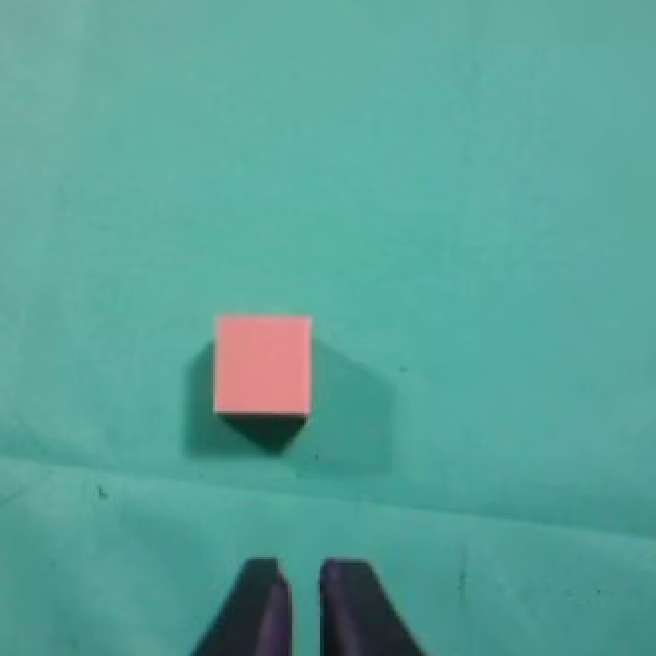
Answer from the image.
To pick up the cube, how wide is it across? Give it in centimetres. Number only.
3.0
